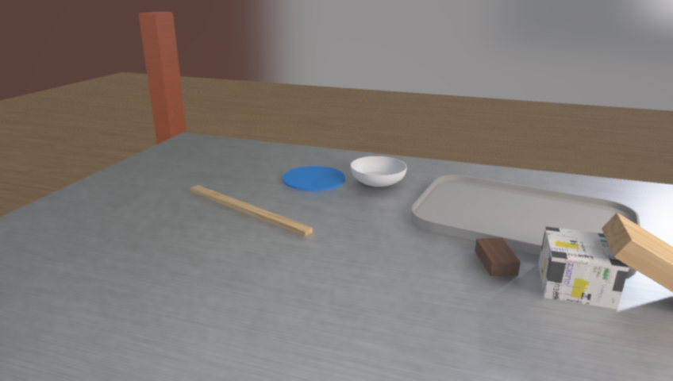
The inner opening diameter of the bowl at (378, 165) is 84mm.
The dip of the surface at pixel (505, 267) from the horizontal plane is 90 degrees.
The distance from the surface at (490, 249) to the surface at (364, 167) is 297mm.
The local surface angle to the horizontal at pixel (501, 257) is 0 degrees.
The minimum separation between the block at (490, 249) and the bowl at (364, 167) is 190mm.
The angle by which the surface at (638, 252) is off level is 90 degrees.
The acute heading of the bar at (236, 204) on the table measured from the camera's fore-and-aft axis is 53 degrees.
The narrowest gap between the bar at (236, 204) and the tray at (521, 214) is 133mm.
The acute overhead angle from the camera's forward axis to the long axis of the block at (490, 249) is 3 degrees.
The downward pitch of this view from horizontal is 23 degrees.
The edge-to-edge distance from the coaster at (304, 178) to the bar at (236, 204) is 90mm.
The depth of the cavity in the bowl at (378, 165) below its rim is 21mm.
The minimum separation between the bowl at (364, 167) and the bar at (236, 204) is 149mm.
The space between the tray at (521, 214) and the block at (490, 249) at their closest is 10mm.
